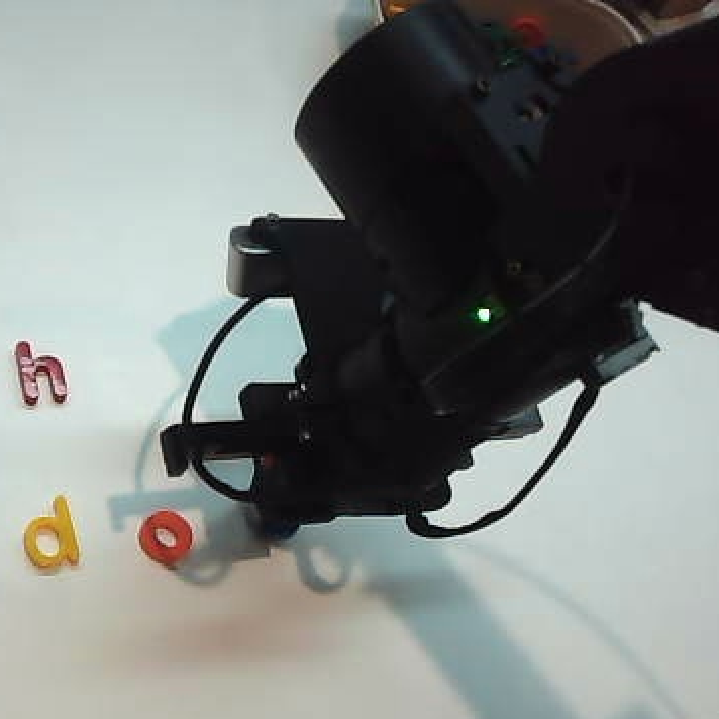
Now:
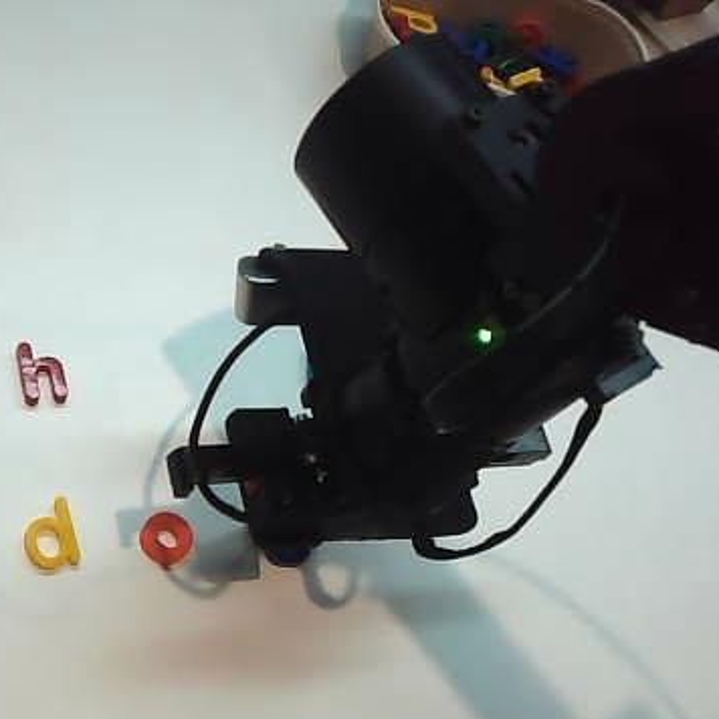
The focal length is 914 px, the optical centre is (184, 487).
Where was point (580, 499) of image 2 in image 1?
[579, 497]
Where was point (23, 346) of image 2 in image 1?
[22, 345]
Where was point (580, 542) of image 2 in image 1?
[579, 540]
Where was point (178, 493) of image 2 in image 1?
moved
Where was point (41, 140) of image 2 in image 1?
[39, 139]
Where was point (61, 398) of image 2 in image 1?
[60, 398]
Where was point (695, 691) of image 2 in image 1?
[694, 689]
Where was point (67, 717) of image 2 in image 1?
[67, 716]
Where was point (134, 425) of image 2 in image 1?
[131, 422]
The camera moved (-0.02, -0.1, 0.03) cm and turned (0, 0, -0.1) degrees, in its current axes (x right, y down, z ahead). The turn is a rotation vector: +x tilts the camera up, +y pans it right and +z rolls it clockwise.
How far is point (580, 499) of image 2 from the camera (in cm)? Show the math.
Same point in image 1: (579, 497)
Lens distortion: small
Corrected for the turn = (579, 497) rotated by (0, 0, 0.1) degrees = (579, 498)
Shift in x = 579 - 580 = -1 px, too small to triangulate
Depth by eye: about 50.5 cm
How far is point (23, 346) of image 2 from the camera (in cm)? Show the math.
Same point in image 1: (22, 345)
Lens distortion: small
Corrected for the turn = (22, 345) rotated by (0, 0, 0.1) degrees = (22, 345)
Shift in x = 22 - 23 = -1 px, too small to triangulate
Depth by eye: about 44.7 cm
